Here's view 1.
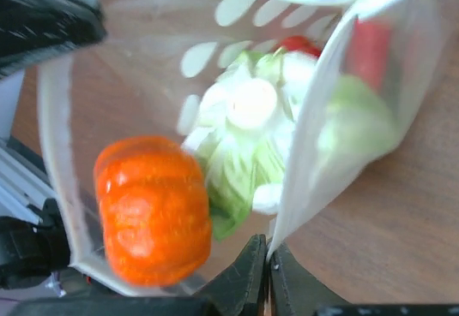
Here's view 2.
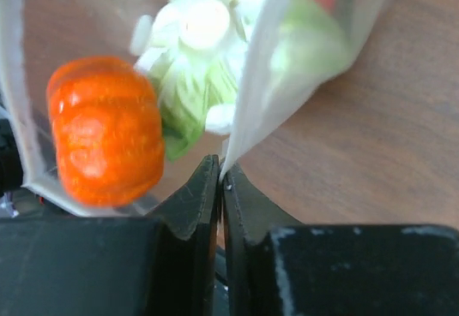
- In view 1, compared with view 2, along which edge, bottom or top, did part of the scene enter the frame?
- Top.
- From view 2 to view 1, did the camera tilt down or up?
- Up.
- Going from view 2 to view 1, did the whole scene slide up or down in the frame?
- Down.
